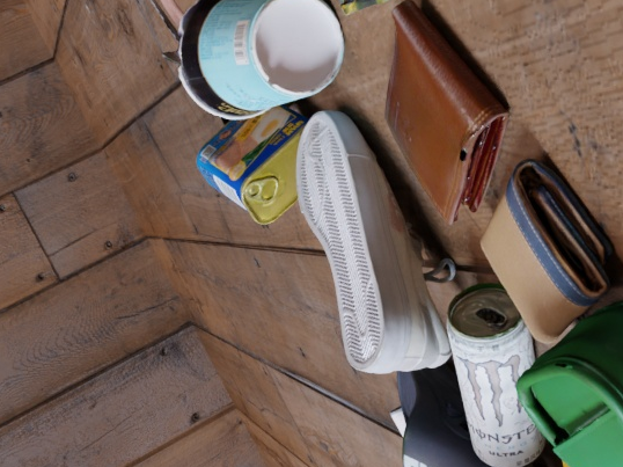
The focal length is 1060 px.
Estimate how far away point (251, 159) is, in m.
0.925
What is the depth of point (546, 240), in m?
0.633
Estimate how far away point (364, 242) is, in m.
0.806
